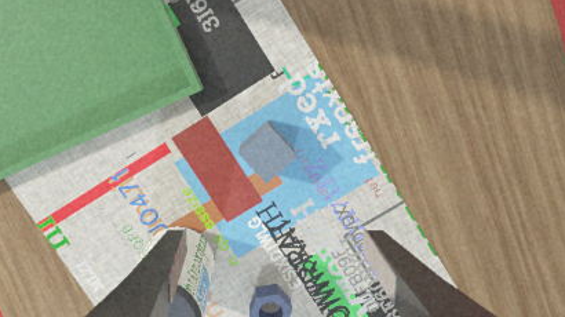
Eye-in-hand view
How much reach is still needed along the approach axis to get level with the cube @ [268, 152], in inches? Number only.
9.1

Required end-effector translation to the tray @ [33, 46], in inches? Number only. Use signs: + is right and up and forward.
[-8.7, 2.8, 10.7]

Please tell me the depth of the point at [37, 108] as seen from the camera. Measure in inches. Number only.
16.5

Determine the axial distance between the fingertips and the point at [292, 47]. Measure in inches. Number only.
10.7

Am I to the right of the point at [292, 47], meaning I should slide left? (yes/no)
no

